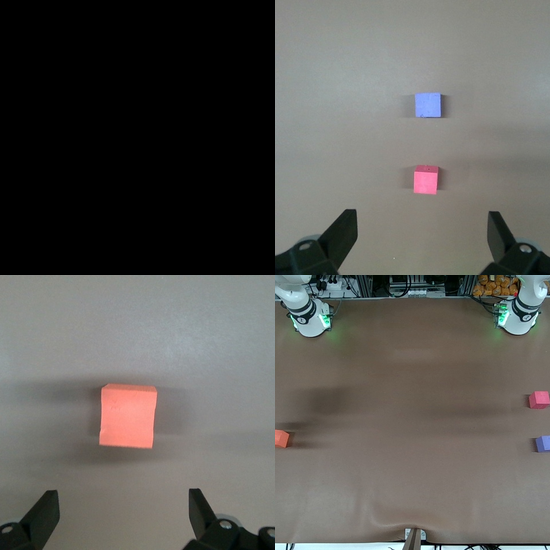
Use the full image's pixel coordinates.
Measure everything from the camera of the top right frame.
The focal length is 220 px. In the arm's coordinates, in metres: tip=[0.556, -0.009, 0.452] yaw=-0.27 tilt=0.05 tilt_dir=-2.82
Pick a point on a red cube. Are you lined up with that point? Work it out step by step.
Red cube: pixel (425, 180)
Going straight down, the gripper lands at: (440, 143)
Gap right in the image ≈ -0.039 m
Gap up in the image ≈ -0.091 m
Image right, in the arm's axes = (cos(yaw), sin(yaw)) = (cos(-0.27), sin(-0.27)) = (0.964, -0.267)
Image up, in the arm's axes = (-sin(yaw), cos(yaw)) = (0.267, 0.964)
Move = gap right × image right + gap up × image up = -0.039 × (0.964, -0.267) + (-0.091) × (0.267, 0.964) = (-0.062, -0.077) m
Target = tip + move = (0.556, -0.009) + (-0.062, -0.077) = (0.494, -0.086) m
Length of the move = √((-0.062)² + (-0.077)²) = 0.099 m
Lined up (within 0.02 m)? 0.099 ≥ 0.02, so no
